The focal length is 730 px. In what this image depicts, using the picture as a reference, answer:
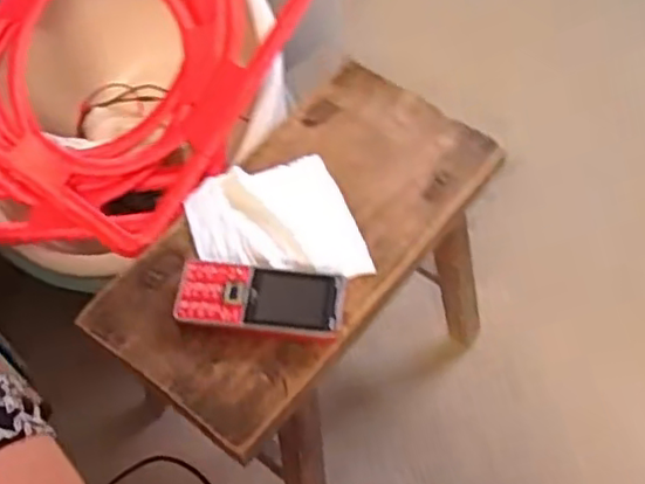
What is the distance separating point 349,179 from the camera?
0.645m

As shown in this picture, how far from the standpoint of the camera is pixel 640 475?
82.6 cm

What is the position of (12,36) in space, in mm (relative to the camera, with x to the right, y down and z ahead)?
(-344, -225, 853)

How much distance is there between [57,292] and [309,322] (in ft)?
1.368

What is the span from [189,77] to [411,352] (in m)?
0.417

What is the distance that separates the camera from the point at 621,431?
85.5 centimetres

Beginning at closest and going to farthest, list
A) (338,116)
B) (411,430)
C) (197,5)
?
(338,116) → (197,5) → (411,430)

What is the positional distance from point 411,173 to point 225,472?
0.397 metres

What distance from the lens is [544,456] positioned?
0.853m

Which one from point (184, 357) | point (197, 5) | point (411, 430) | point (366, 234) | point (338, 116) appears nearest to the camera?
point (184, 357)

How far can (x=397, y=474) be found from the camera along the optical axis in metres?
0.808

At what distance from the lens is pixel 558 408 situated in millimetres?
880

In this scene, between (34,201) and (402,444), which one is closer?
(34,201)

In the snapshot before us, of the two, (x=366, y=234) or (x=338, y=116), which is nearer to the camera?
(x=366, y=234)

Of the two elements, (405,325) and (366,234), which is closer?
(366,234)

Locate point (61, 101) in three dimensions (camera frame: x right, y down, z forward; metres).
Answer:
(-0.331, -0.176, 0.966)

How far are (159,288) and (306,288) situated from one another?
118 millimetres

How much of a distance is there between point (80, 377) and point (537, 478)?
55.0 centimetres

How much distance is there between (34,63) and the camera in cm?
95.0

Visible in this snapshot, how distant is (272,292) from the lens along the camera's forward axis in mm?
563

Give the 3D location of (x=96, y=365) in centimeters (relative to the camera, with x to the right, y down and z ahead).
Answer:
(-26.2, 14.5, 85.3)

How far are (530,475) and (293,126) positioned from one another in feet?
1.622

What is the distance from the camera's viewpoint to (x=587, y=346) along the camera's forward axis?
90.8cm
